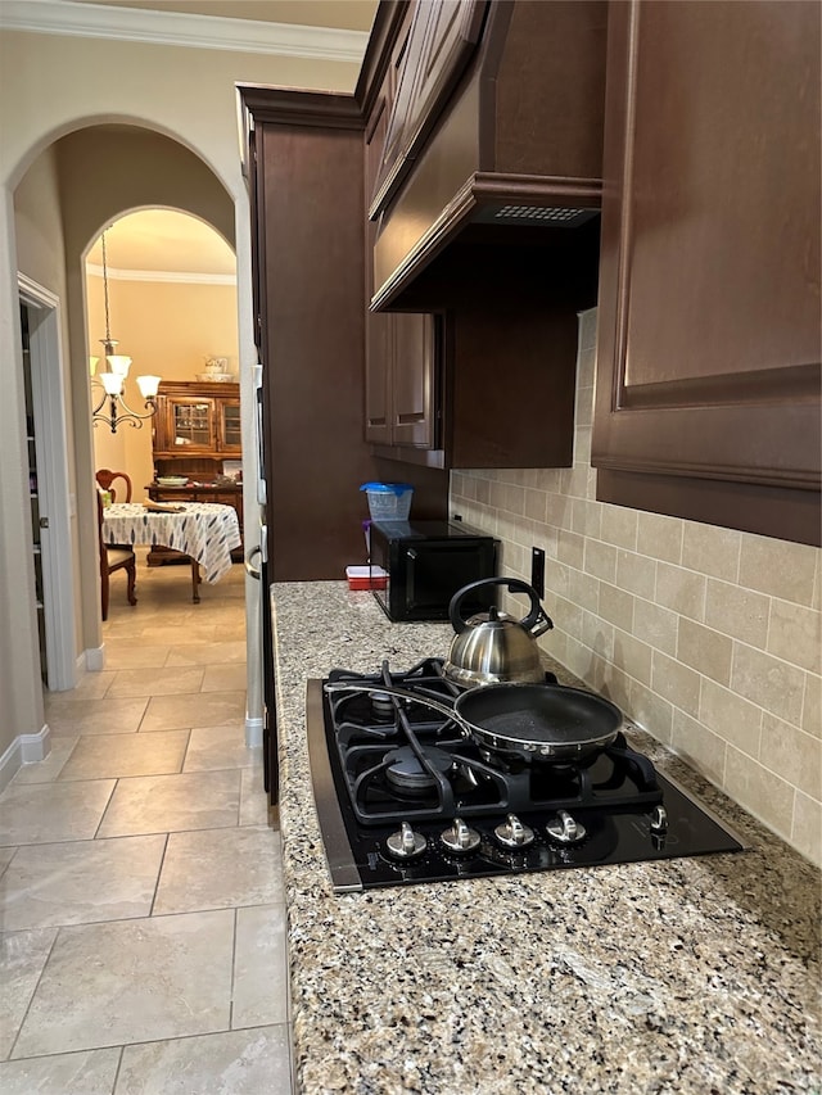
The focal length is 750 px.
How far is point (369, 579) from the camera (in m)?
2.607
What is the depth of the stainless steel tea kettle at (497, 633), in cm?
146.5
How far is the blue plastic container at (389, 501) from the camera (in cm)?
261.9
